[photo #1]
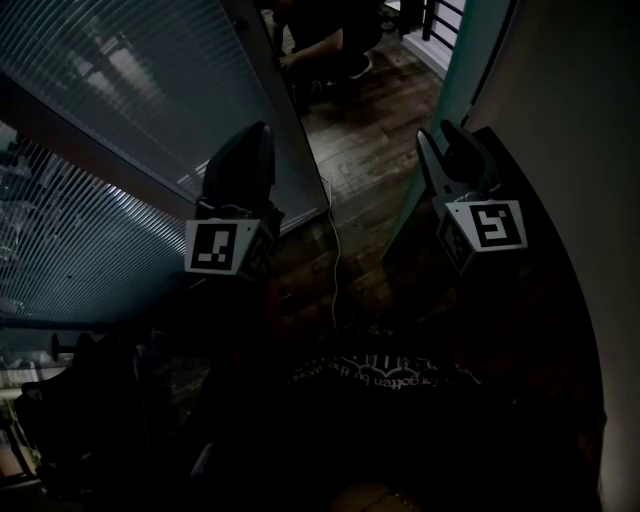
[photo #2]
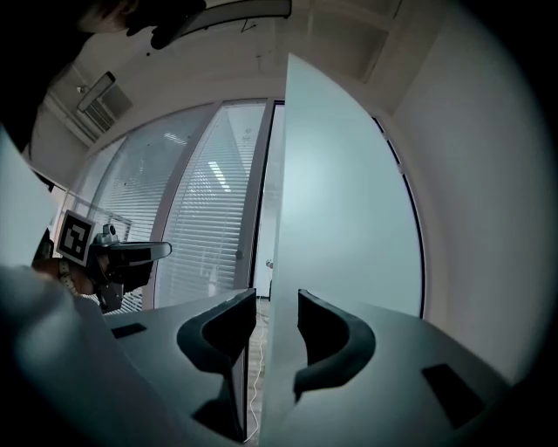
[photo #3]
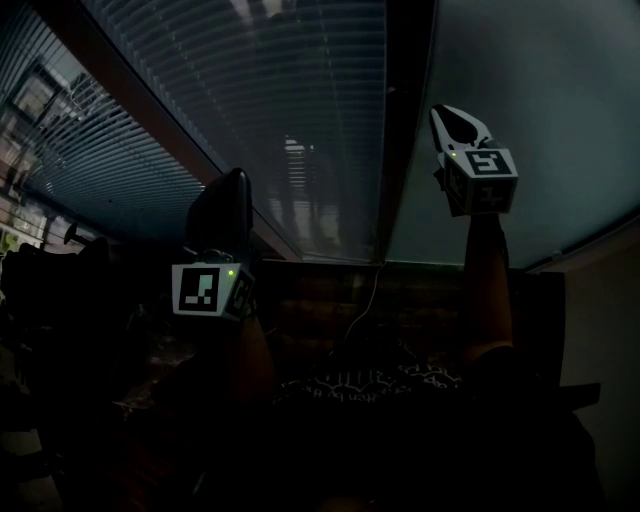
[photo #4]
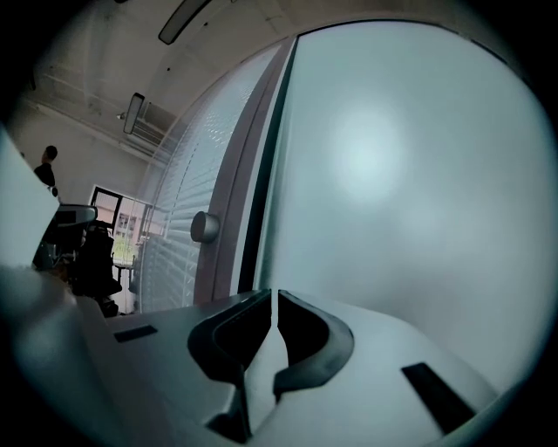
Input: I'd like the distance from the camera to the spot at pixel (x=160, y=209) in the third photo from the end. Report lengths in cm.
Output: ~53.6 cm
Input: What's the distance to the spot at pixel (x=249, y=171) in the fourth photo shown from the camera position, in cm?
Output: ~13.1 cm
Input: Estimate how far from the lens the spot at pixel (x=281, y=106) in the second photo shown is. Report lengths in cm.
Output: ~83.8 cm
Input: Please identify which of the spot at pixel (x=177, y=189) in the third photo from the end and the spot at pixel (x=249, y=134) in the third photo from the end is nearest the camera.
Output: the spot at pixel (x=177, y=189) in the third photo from the end
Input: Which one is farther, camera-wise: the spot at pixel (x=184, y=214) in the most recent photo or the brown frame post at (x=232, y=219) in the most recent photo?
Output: the spot at pixel (x=184, y=214) in the most recent photo
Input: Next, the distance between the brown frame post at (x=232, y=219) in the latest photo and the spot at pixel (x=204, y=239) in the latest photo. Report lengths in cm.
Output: ~3.4 cm
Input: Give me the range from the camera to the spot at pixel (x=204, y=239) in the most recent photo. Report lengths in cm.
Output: ~11.8 cm
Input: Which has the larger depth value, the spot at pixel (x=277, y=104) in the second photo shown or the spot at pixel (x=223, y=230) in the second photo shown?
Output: the spot at pixel (x=277, y=104) in the second photo shown
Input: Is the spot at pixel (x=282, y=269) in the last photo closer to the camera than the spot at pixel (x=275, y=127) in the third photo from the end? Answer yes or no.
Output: yes
